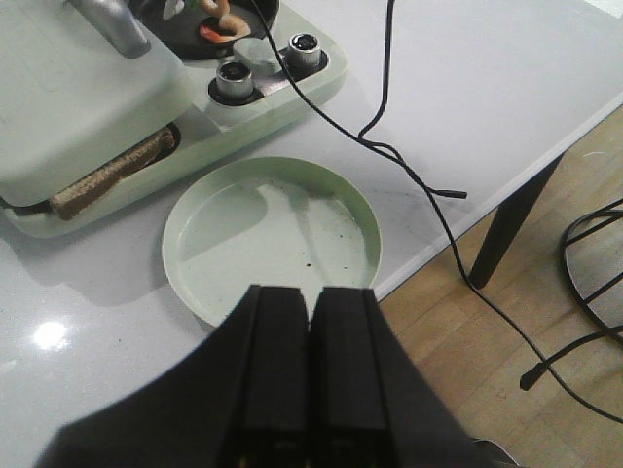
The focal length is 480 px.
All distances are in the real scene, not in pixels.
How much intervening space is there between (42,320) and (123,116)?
6.73 inches

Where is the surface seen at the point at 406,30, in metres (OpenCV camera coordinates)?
(0.126, -0.242, 0.642)

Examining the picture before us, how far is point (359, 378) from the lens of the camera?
81mm

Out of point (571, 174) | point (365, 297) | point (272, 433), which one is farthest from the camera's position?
point (571, 174)

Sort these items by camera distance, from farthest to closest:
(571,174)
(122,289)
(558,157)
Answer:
(571,174)
(558,157)
(122,289)

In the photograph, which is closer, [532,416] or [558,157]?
[558,157]

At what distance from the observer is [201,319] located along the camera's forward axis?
1.251ft

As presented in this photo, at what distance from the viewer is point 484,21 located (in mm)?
666

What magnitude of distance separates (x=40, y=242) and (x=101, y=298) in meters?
0.08

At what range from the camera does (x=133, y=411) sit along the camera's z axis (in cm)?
6.9

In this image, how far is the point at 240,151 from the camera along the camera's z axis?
489mm

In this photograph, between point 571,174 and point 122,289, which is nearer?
point 122,289

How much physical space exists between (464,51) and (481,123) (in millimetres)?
134

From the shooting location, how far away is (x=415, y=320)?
48.78 inches

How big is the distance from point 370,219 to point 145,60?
0.23 meters

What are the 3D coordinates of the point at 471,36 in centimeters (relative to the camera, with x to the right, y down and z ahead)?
(21.3, -23.4, 64.2)

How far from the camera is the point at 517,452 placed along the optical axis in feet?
3.51

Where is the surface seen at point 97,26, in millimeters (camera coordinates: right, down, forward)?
(-175, -151, 392)

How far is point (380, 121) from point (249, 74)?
0.540 feet

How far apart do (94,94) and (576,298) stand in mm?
1325

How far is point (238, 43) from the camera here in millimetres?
450

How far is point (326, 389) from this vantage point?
7.9 centimetres

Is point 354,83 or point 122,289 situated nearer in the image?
point 122,289
